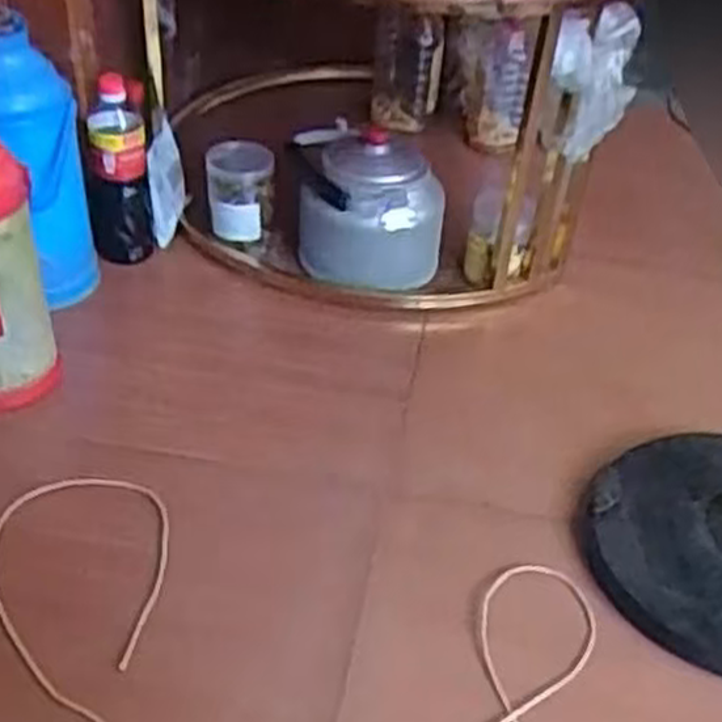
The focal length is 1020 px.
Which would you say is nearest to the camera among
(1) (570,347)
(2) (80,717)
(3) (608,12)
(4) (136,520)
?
(2) (80,717)

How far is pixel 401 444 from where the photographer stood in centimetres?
120.1

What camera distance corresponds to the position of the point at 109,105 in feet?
4.204

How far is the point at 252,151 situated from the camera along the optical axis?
1.410m

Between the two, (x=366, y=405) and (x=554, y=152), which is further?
(x=554, y=152)

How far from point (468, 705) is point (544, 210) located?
2.612ft

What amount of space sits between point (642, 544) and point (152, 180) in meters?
0.793

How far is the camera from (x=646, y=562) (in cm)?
111.4

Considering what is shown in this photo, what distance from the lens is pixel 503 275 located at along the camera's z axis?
1.561 meters

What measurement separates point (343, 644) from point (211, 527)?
0.695 ft

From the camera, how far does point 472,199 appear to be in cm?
146.7

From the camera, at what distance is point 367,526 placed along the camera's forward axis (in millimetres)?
1134

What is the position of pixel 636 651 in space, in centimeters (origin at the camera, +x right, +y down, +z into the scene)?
(28.6, 30.2, 103.2)

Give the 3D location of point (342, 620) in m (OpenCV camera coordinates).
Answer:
(-0.019, 0.273, 1.056)

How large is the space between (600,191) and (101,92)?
2.336 feet

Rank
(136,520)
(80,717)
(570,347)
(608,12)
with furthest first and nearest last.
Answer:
(570,347)
(608,12)
(136,520)
(80,717)

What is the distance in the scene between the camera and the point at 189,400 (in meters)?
1.271

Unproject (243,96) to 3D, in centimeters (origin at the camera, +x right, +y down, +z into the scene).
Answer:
(-21.0, -47.1, 188.6)

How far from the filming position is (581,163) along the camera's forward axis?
1502 millimetres

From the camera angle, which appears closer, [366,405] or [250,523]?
[250,523]

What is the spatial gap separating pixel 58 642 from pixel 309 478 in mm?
337

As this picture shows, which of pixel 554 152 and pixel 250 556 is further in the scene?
pixel 554 152

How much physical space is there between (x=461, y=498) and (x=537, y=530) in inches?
3.71
